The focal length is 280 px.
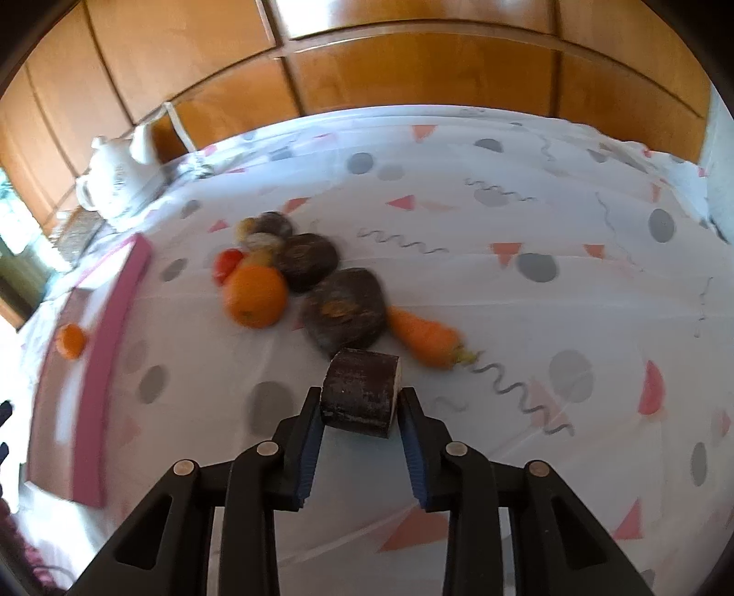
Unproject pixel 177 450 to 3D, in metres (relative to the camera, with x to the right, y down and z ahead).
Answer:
(-0.109, 0.078, 0.129)

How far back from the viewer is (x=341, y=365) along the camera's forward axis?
0.112 meters

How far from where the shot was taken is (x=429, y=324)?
0.443 ft

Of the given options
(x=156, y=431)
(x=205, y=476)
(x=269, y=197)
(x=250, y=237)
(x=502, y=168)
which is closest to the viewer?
(x=205, y=476)

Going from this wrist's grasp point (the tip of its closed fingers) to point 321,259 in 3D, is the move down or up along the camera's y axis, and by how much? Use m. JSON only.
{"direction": "up", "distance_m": 0.073}

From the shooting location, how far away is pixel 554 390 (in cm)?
11.7

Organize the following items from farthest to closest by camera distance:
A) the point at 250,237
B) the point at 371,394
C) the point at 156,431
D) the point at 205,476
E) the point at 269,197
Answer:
the point at 269,197 > the point at 250,237 > the point at 156,431 > the point at 371,394 > the point at 205,476

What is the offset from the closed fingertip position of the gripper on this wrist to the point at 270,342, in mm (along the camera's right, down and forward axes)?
(-55, -23, 33)

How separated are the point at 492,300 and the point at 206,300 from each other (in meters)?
0.200

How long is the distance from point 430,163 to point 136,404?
1.087ft

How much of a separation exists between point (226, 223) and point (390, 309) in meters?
0.203

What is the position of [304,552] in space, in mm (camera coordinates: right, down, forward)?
(-25, 104, 93)

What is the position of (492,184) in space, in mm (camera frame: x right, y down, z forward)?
(122, -126, 220)

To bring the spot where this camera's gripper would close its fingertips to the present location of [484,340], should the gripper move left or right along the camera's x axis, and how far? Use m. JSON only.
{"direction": "right", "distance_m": 0.065}

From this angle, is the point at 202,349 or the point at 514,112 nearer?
the point at 202,349

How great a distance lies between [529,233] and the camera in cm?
17.8

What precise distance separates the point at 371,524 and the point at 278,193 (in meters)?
0.290

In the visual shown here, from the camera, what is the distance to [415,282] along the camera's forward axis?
17.0 cm

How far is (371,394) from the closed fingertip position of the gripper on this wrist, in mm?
26

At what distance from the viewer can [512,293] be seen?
15.2 cm

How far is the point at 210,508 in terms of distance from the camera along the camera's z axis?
0.061 m

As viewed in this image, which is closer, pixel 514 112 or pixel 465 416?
pixel 465 416

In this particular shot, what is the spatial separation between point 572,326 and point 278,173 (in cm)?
30.8

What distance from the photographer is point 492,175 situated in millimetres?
223

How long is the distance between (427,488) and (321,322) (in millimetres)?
96

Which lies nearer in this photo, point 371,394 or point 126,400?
point 371,394

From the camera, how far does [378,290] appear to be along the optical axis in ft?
0.458
